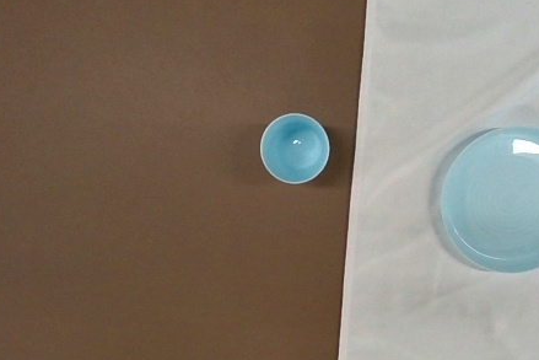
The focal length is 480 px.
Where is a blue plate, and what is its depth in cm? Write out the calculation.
Pixel: (513, 197)
Opposite edges: (511, 128), (511, 272)
Apparent span = 272 − 128 = 144 px
True span ≈ 18.4 cm
Depth = focal length × true span ÷ apparent span = 480 × 18.4 ÷ 144 = 61.3 cm
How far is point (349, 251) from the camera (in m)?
0.630
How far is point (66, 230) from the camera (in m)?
0.638
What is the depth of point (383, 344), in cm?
65.1
